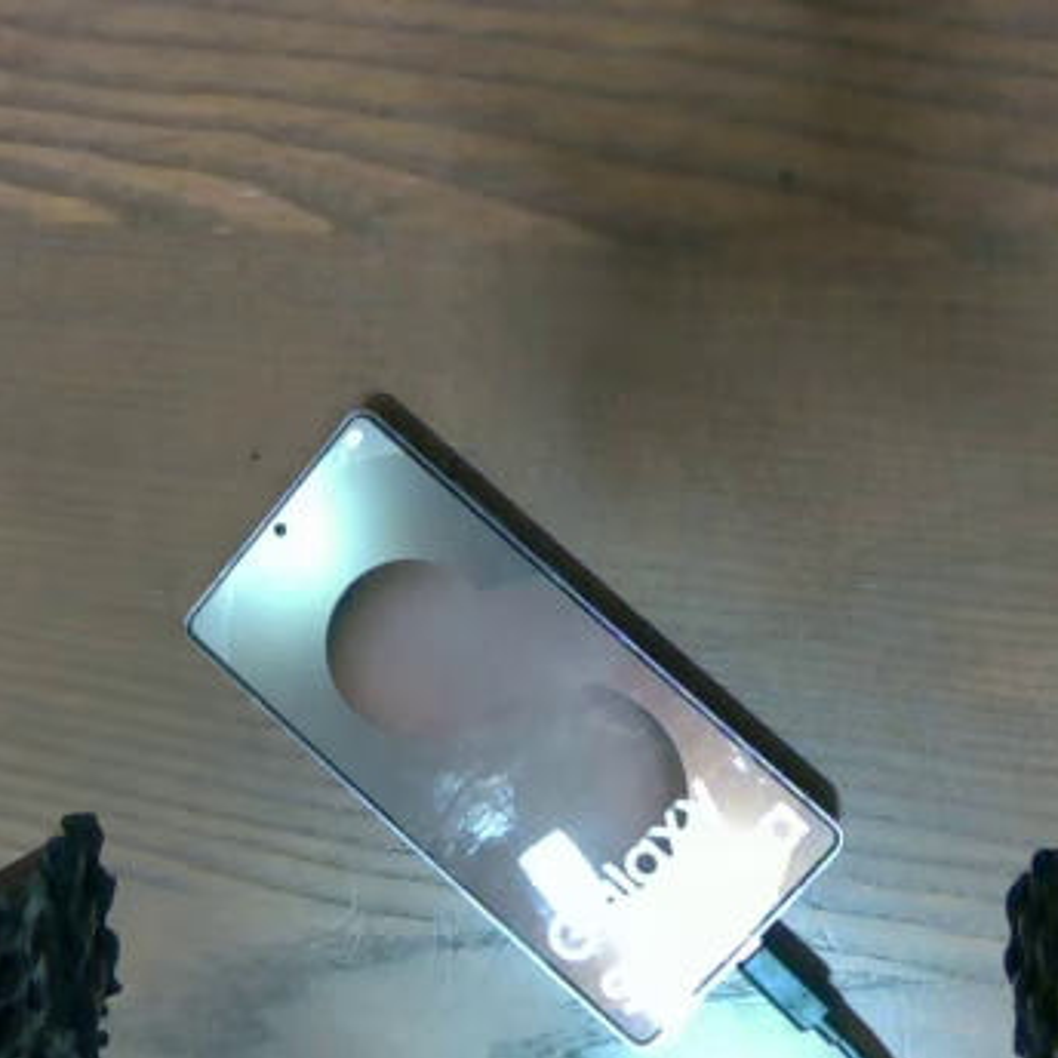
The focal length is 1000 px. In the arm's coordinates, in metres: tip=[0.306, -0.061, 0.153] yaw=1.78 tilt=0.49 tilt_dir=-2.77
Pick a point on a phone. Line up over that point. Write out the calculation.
Phone: pixel (570, 782)
Going straight down, the gripper lands at: (636, 707)
Gap right in the image ≈ -0.017 m
Gap up in the image ≈ -0.020 m
Image right, in the arm's axes = (cos(yaw), sin(yaw)) = (cos(1.78), sin(1.78)) = (-0.208, 0.978)
Image up, in the arm's axes = (-sin(yaw), cos(yaw)) = (-0.978, -0.208)
Move = gap right · image right + gap up · image up = -0.017 · (-0.208, 0.978) + (-0.020) · (-0.978, -0.208) = (0.023, -0.012) m
New position = tip + move = (0.306, -0.061) + (0.023, -0.012) = (0.329, -0.073) m
Distance to move = √(0.023² + (-0.012)²) = 0.026 m
Already lined up (within 0.02 m)? 0.026 ≥ 0.02, so no
